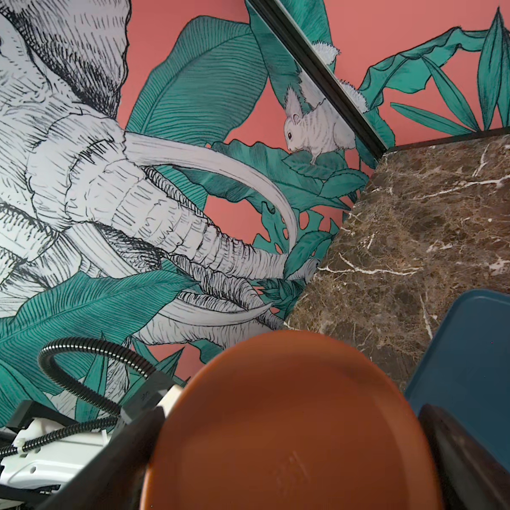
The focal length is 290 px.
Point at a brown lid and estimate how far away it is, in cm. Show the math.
Position in the image: (313, 447)
Endpoints: (166, 420), (417, 420)
Size in pixels = 417 − 166 = 251 px
Physical size ≈ 6.9 cm
Distance = focal length × physical size / size in pixels = 290 × 6.9 / 251 = 8.0 cm
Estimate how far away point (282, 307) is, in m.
0.777
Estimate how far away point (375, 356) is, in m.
0.492
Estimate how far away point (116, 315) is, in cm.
60.7
